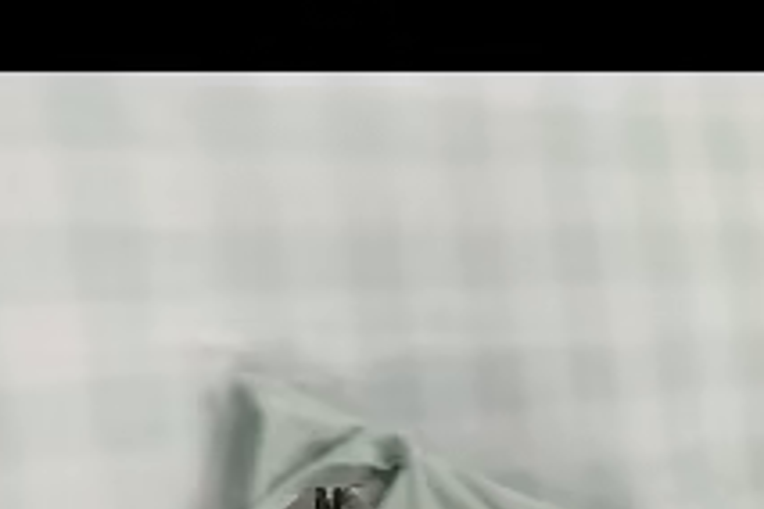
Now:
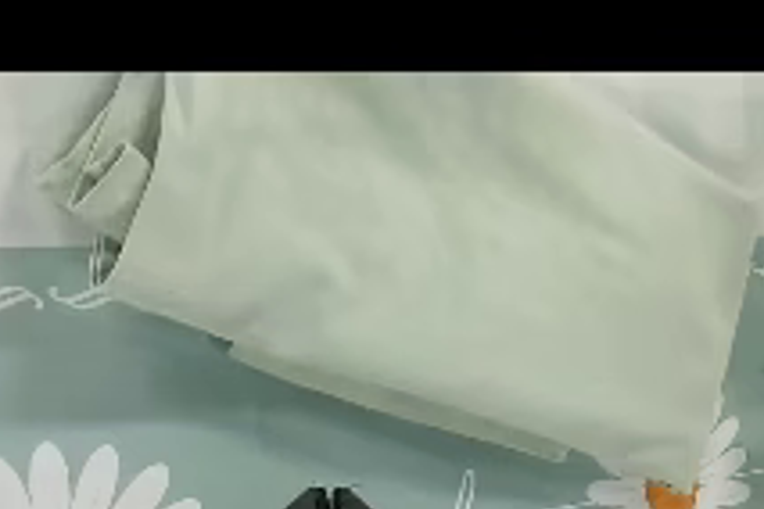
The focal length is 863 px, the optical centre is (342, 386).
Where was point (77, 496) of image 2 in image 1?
out of view
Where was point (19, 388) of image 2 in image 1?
out of view
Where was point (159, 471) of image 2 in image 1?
out of view
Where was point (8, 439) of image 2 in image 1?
out of view
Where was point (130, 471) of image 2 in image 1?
out of view
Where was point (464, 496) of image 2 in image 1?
out of view
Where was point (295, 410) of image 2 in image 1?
out of view
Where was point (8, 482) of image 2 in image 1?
out of view
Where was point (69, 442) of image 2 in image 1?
out of view
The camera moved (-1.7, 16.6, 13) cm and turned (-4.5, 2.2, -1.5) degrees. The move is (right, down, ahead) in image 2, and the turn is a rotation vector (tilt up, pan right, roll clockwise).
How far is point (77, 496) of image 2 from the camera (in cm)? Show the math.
Same point in image 1: out of view, so can't triangulate
Estimated depth ≈ 31.5 cm
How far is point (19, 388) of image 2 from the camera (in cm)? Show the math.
Same point in image 1: out of view, so can't triangulate
Estimated depth ≈ 30.6 cm
